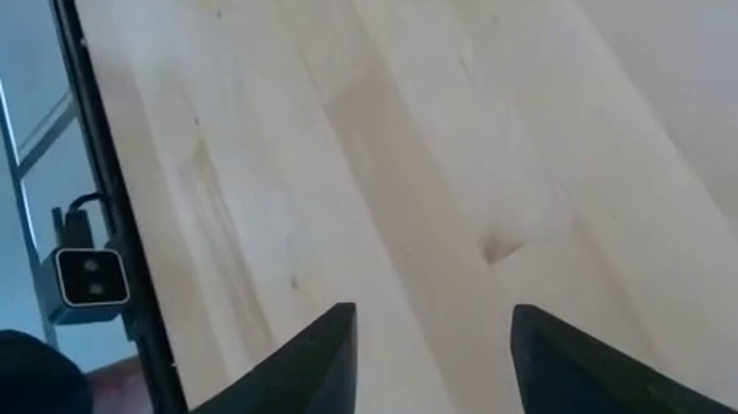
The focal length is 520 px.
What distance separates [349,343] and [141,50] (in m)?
0.402

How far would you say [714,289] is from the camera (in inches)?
7.54

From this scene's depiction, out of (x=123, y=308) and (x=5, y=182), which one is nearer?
(x=123, y=308)

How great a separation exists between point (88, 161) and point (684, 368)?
43.7cm

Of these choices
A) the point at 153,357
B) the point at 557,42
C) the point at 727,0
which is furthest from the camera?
the point at 153,357

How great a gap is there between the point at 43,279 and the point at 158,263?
2.80 inches

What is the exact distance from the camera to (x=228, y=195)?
1.141 feet

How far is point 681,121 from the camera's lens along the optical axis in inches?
8.10

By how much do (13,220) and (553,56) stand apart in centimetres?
265.7

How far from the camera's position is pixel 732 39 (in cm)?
20.0

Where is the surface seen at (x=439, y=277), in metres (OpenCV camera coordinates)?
(0.035, 0.036, 0.257)

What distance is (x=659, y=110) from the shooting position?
211 mm

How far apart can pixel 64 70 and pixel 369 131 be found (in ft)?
1.088

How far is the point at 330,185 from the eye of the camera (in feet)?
0.988

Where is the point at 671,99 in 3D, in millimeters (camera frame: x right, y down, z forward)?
(125, -44, 209)

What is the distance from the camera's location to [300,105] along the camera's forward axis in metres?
0.321

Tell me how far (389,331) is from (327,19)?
187 mm

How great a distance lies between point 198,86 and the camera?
0.376m

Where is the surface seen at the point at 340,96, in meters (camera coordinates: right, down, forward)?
(-0.016, -0.064, 0.305)

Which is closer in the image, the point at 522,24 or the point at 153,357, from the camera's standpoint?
the point at 522,24

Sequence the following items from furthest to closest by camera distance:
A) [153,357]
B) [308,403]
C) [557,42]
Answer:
[153,357], [557,42], [308,403]

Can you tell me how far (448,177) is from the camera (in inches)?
10.26
